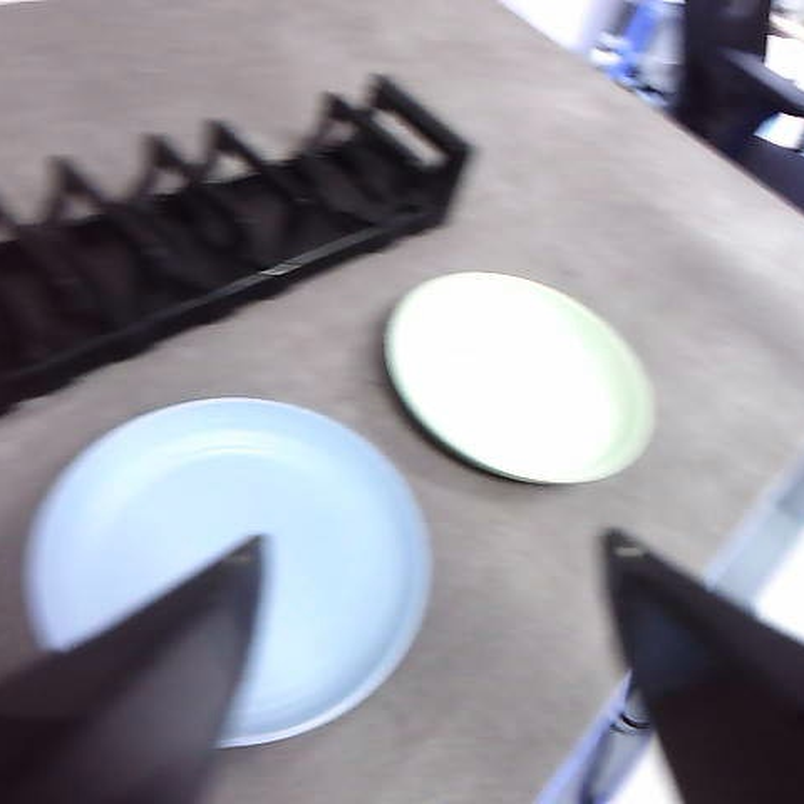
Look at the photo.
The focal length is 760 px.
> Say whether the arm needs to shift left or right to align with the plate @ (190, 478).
left
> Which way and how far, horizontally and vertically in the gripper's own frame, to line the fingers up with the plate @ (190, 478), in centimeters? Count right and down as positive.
-14.1, 12.2
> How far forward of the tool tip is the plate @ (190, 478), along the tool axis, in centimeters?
28.1
